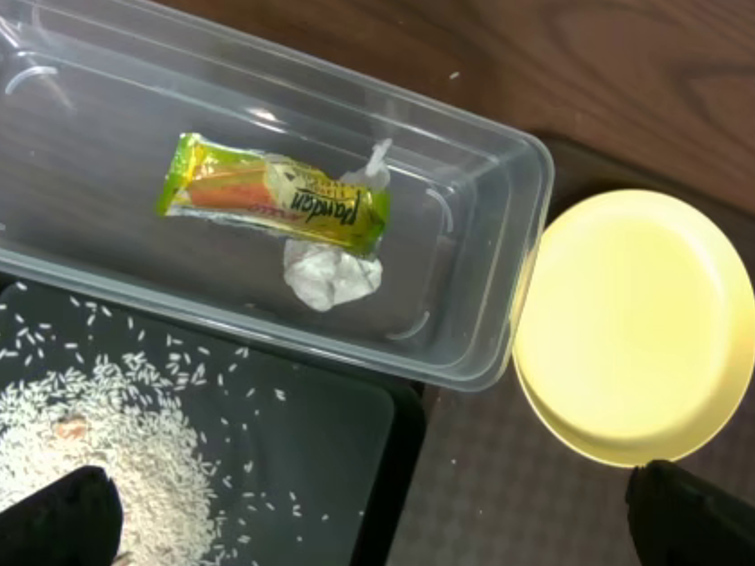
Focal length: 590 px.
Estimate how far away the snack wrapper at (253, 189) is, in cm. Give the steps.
Actual size ≈ 13.2 cm
Endpoints: (169, 172), (387, 218)
Apparent size = √((387 - 169)² + (218 - 172)²) = 223 px
Depth = focal length · actual size / apparent size = 590 · 13.2 / 223 = 34.9 cm
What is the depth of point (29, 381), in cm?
34.2
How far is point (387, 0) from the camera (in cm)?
39.4
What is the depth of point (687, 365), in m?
0.416
